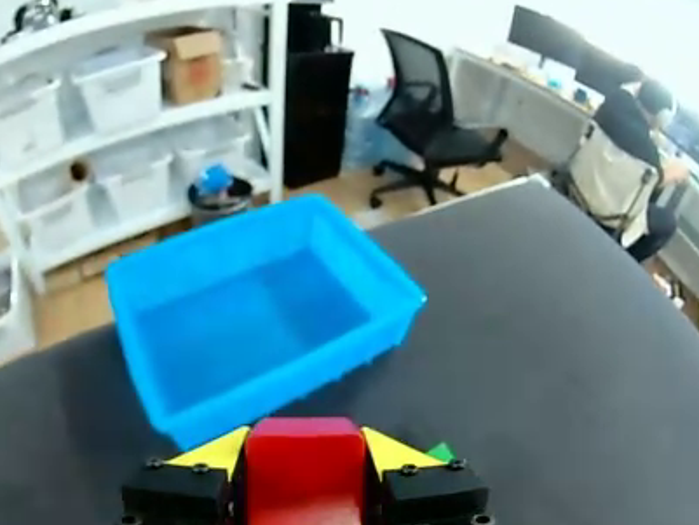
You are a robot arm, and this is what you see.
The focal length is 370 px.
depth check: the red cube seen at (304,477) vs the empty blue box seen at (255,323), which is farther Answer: My answer is the empty blue box.
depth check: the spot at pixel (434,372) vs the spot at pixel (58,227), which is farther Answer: My answer is the spot at pixel (58,227).
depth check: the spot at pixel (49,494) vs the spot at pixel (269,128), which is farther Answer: My answer is the spot at pixel (269,128).
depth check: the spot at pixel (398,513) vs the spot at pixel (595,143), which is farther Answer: My answer is the spot at pixel (595,143).
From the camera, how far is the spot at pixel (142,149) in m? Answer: Its depth is about 1.268 meters.
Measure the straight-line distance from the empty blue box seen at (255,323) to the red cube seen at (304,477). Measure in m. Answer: Close to 0.262 meters.
